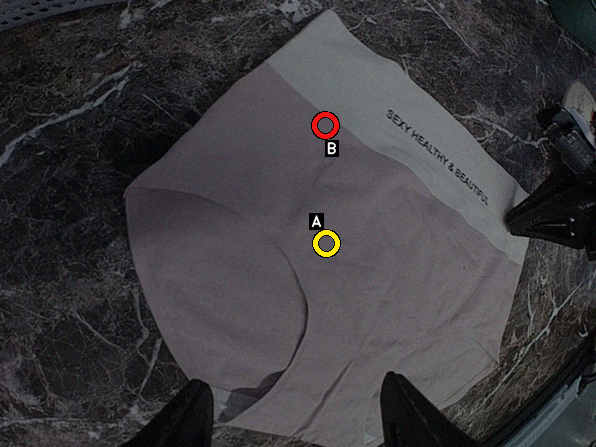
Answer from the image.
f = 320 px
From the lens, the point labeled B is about 8.0 inches away.
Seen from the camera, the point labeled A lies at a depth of 8.1 inches.
